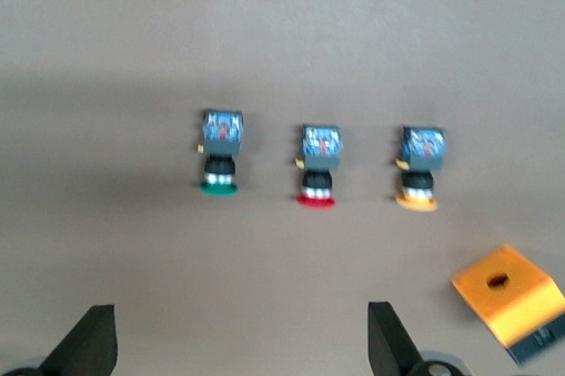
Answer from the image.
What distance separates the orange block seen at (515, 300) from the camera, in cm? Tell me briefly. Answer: The depth of the orange block seen at (515, 300) is 39.3 centimeters.
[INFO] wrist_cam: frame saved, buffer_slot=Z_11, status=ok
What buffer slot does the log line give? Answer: Z_11
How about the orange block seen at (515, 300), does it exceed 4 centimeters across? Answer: yes
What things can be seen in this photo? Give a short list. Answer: Small figures on coloured bases, an orange block, gripper fingers, grey surface
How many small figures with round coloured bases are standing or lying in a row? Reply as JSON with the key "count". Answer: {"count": 3}
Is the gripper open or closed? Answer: The gripper is open.
